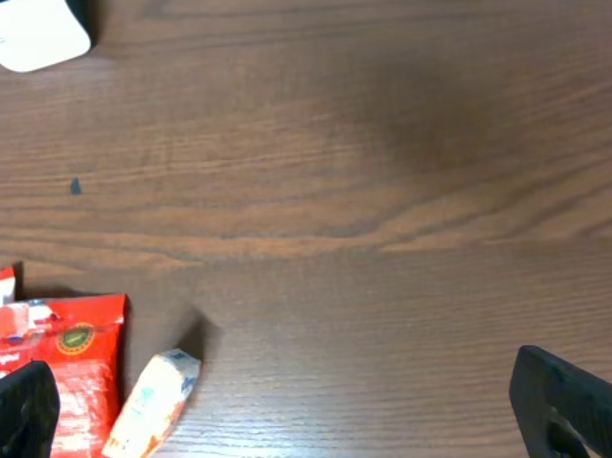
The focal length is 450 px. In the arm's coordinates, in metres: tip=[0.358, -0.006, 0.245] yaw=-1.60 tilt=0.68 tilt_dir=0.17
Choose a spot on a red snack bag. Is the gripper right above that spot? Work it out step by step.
Red snack bag: at (56, 330)
Where the gripper would land: (328, 355)
Error right in the picture ~ -0.211 m
Error up in the picture ~ 0.015 m
Picture right, in the arm's axes = (cos(yaw), sin(yaw)) = (cos(-1.60), sin(-1.60)) = (-0.029, -1.000)
Picture up, in the arm's axes = (-sin(yaw), cos(yaw)) = (1.000, -0.029)
Move = error right * picture right + error up * picture up = -0.211 * (-0.029, -1.000) + 0.015 * (1.000, -0.029) = (0.021, 0.211) m
Goal = tip + move = (0.358, -0.006) + (0.021, 0.211) = (0.379, 0.205) m
Length of the move = sqrt(0.021**2 + 0.211**2) = 0.212 m
Lined up (within 0.02 m)? 0.212 >= 0.02, so no
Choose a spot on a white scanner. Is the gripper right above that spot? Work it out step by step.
White scanner: at (24, 14)
Where the gripper would land: (328, 355)
Error right in the picture ~ -0.243 m
Error up in the picture ~ 0.270 m
Picture right, in the arm's axes = (cos(yaw), sin(yaw)) = (cos(-1.60), sin(-1.60)) = (-0.029, -1.000)
Picture up, in the arm's axes = (-sin(yaw), cos(yaw)) = (1.000, -0.029)
Move = error right * picture right + error up * picture up = -0.243 * (-0.029, -1.000) + 0.270 * (1.000, -0.029) = (0.277, 0.235) m
Goal = tip + move = (0.358, -0.006) + (0.277, 0.235) = (0.635, 0.229) m
Length of the move = sqrt(0.277**2 + 0.235**2) = 0.363 m
Lined up (within 0.02 m)? 0.363 >= 0.02, so no
